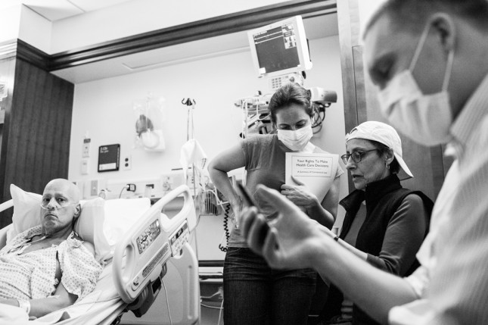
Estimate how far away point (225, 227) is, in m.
2.988
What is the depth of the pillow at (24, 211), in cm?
250.2
